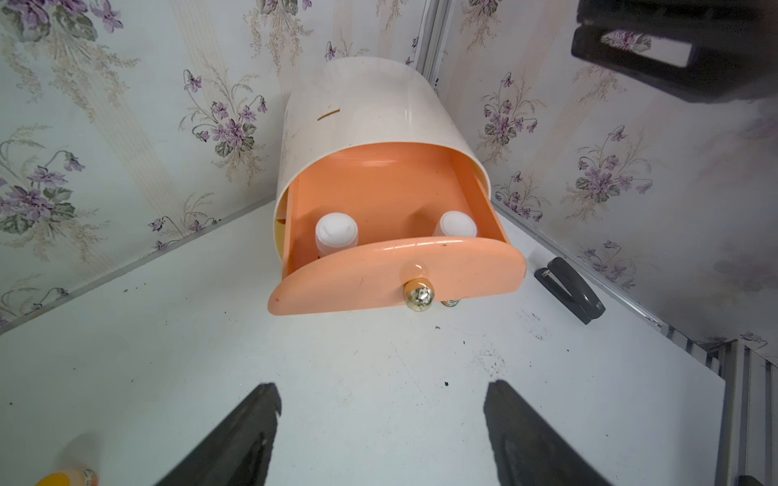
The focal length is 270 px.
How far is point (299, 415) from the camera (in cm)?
31.8
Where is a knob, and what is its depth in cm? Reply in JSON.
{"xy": [418, 294], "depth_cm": 19.2}
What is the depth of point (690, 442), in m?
0.361
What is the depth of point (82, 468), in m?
0.268
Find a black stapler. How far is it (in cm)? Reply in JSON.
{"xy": [568, 288], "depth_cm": 44.5}
